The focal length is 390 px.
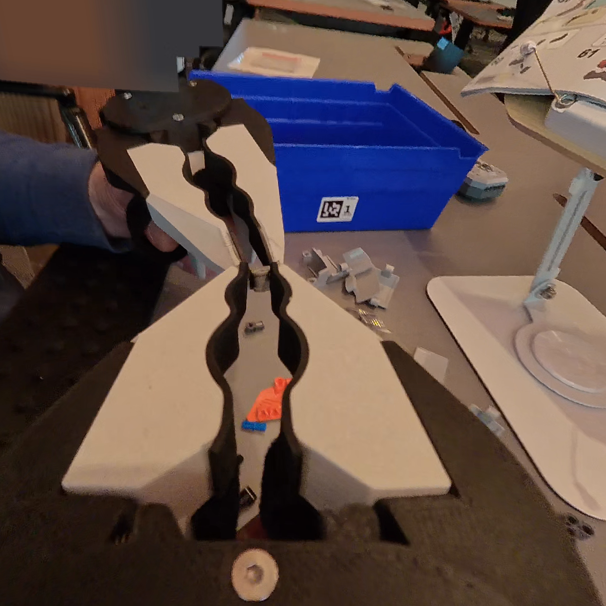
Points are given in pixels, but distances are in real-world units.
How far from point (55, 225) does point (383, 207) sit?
0.321m

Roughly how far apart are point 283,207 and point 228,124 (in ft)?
0.616

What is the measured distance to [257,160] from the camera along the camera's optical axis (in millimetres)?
192

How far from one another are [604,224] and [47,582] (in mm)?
692

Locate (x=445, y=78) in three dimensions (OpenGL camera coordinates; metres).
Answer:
(0.408, 0.663, -1.215)

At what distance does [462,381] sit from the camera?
32.2cm

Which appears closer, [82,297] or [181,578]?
[181,578]

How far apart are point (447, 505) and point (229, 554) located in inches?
1.38

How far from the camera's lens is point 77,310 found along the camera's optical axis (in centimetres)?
27.0

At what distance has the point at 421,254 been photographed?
443mm

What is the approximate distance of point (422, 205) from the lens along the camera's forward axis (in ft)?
1.475

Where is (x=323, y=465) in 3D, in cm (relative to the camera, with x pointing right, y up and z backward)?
(0.3, -2.8, -6.9)

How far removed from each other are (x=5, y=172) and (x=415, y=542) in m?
0.371

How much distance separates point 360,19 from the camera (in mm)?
1585

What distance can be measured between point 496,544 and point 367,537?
1.9 cm

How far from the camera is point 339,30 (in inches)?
65.06

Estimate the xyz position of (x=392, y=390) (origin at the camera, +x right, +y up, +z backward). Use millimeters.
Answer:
(18, -18, -84)

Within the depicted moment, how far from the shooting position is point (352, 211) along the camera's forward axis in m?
0.429

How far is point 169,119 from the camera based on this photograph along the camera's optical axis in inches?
8.01
